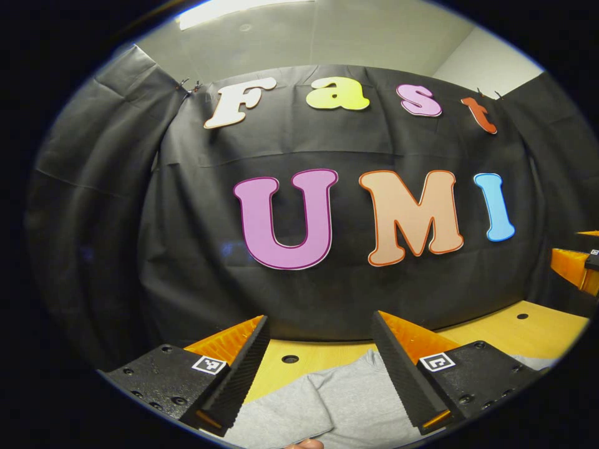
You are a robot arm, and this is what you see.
depth of pixel (239, 165): 63.6 cm
depth of pixel (439, 241): 49.5 cm
depth of pixel (216, 156): 65.4 cm
depth of pixel (262, 184): 61.2 cm
